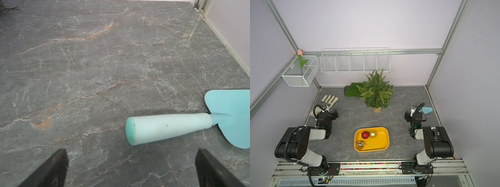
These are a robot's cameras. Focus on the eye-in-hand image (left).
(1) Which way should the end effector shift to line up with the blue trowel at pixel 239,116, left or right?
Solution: right
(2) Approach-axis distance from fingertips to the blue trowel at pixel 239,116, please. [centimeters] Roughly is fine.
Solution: approximately 8 centimeters
